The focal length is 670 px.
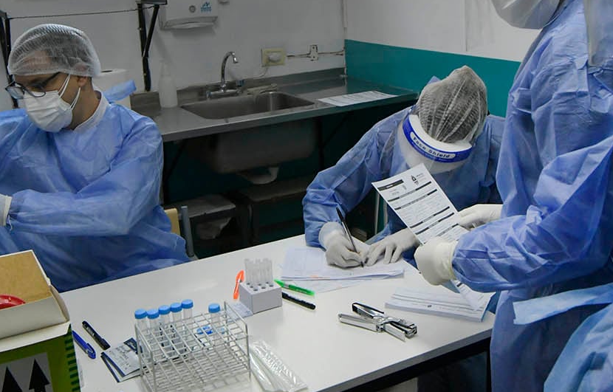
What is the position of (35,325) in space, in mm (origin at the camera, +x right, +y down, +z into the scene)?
(-402, 192, 1007)

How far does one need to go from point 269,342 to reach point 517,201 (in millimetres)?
594

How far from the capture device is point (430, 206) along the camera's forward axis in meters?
1.71

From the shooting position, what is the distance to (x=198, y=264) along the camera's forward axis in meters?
1.84

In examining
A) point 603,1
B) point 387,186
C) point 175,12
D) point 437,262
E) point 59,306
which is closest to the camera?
point 603,1

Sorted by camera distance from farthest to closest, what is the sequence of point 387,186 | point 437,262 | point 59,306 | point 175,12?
point 175,12
point 387,186
point 437,262
point 59,306

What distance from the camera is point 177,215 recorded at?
2.36 meters

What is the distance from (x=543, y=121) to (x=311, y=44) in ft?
9.23

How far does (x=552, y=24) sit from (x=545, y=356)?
0.63 m

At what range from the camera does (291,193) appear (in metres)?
3.42

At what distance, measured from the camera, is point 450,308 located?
60.3 inches

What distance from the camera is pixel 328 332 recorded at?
4.79 ft

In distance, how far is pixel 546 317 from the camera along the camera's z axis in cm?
108

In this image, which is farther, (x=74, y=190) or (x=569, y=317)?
(x=74, y=190)

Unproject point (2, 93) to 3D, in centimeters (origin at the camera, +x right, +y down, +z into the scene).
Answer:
(-140, -47, 311)

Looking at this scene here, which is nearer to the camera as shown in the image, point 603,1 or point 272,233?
point 603,1

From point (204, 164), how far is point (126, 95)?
116 cm

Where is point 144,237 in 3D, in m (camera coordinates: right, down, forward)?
(-0.50, 0.13, 2.09)

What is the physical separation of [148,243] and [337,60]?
2.20m

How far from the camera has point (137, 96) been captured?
3.31 metres

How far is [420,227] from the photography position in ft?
5.48

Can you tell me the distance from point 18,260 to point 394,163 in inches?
45.3

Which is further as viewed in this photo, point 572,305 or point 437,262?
point 437,262
